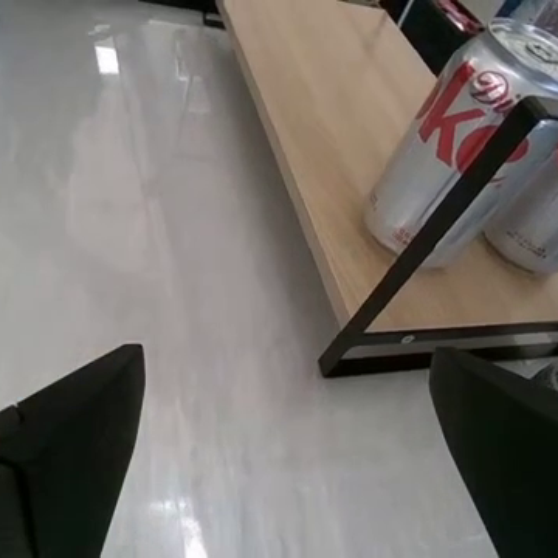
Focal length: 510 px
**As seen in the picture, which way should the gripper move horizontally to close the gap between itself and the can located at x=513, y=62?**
right

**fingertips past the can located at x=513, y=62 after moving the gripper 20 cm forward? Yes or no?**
Yes

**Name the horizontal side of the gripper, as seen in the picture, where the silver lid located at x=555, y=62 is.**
right

